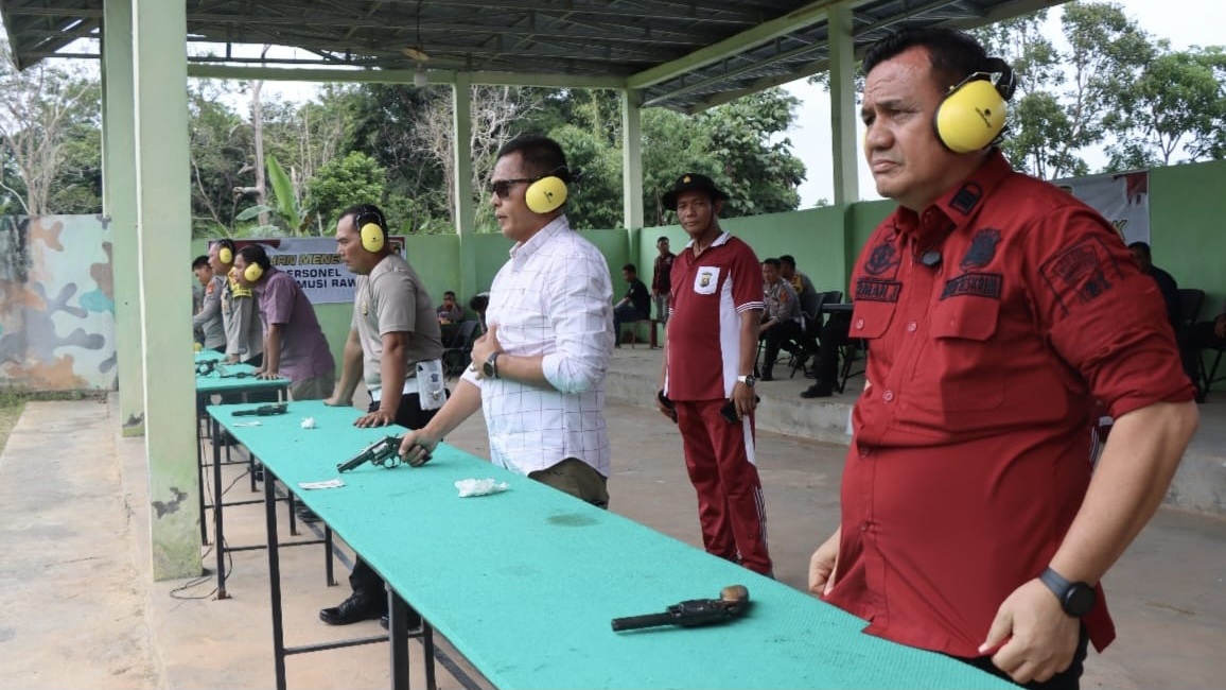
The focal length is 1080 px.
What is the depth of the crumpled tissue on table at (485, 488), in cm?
285.9
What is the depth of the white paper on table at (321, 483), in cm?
309.0
